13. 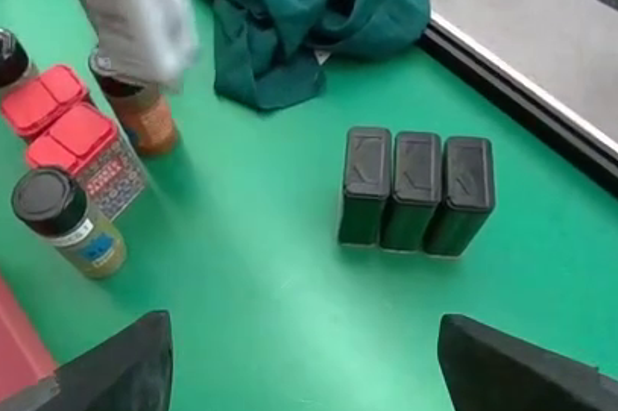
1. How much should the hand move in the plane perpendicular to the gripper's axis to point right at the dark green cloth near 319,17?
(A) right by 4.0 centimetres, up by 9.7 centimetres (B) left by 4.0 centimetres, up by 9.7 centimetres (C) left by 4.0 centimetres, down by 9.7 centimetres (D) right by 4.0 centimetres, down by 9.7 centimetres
A
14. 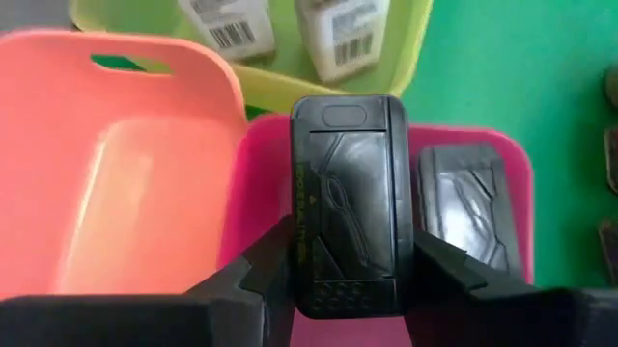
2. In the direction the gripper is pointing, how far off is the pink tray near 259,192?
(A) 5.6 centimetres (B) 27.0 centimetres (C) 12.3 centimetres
A
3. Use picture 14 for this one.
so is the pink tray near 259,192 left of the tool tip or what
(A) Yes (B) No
A
